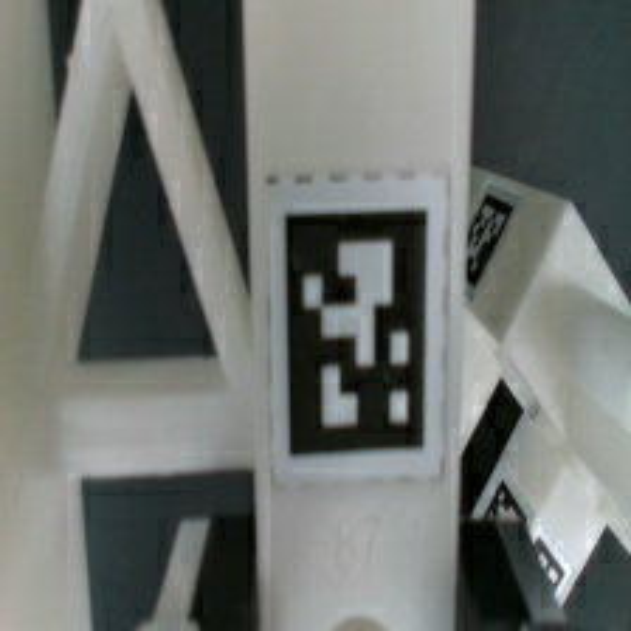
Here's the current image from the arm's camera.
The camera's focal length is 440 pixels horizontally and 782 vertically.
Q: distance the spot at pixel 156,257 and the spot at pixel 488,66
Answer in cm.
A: 14.8
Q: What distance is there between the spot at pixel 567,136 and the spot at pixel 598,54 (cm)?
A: 2.3
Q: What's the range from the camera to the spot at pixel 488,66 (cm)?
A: 19.1
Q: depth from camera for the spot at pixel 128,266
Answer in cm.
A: 18.5
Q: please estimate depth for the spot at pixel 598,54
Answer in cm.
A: 19.6
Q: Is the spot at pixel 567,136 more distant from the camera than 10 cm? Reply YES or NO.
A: YES.
